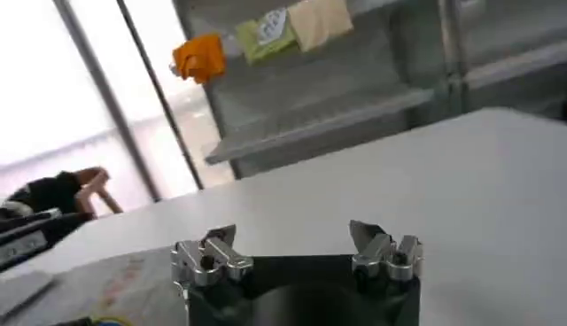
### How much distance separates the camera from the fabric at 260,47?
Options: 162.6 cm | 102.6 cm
102.6 cm

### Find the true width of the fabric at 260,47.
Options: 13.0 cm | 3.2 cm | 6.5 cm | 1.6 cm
13.0 cm

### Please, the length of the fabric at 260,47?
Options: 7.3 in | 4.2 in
7.3 in

